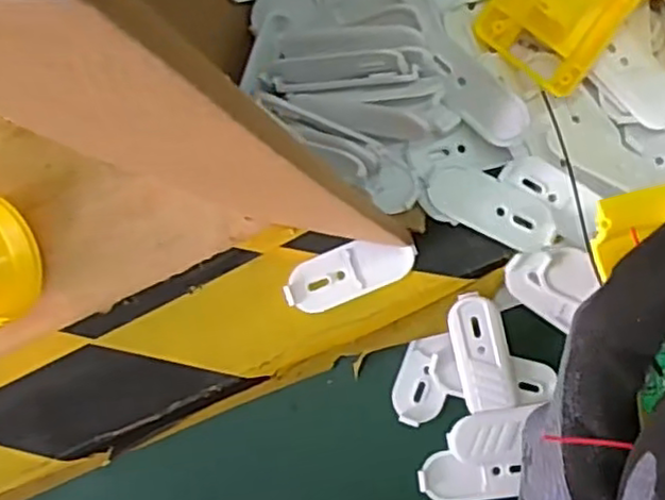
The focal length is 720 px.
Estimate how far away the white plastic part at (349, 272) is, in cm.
26.7
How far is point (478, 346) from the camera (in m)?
0.267
